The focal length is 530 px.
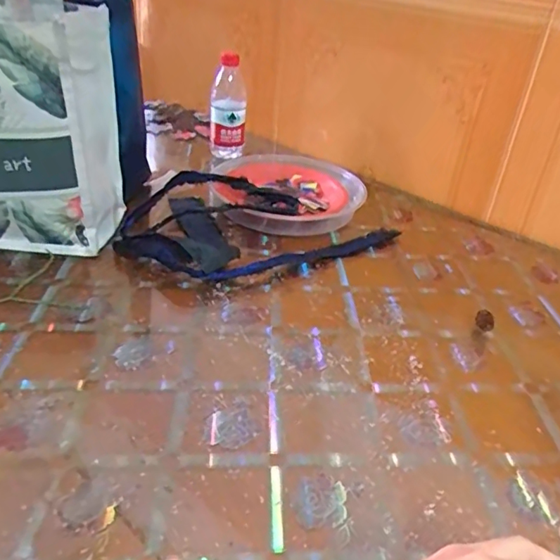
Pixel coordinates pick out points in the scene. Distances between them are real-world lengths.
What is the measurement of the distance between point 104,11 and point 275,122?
1.782ft

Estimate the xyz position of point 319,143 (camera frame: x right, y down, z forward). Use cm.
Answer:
(8.5, -29.0, 113.9)

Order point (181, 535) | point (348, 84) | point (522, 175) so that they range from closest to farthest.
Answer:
1. point (181, 535)
2. point (522, 175)
3. point (348, 84)

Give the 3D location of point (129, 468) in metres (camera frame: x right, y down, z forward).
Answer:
(-0.114, 0.143, 0.404)

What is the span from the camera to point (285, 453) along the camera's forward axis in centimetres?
42.9

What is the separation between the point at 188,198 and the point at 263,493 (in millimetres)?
496

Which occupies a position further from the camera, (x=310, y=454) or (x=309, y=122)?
(x=309, y=122)

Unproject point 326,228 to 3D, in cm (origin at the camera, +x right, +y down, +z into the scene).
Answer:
(6.5, -7.2, 75.6)

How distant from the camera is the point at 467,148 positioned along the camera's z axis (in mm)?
814

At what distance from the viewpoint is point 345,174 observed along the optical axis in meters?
0.826

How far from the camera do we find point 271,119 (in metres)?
1.099

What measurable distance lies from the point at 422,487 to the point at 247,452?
0.139 meters

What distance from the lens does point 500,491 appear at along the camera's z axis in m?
0.418

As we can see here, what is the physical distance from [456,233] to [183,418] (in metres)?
0.523

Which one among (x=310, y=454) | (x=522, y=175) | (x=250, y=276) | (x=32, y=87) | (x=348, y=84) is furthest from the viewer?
(x=348, y=84)

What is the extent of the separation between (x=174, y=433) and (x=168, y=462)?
27 millimetres

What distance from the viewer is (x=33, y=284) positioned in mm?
590

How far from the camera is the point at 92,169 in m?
0.605

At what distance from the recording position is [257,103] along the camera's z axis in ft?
3.490

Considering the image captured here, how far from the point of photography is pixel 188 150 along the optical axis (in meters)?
1.003

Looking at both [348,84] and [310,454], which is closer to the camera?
[310,454]

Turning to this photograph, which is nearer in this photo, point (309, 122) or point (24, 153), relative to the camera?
point (24, 153)

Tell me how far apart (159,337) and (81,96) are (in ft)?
0.952
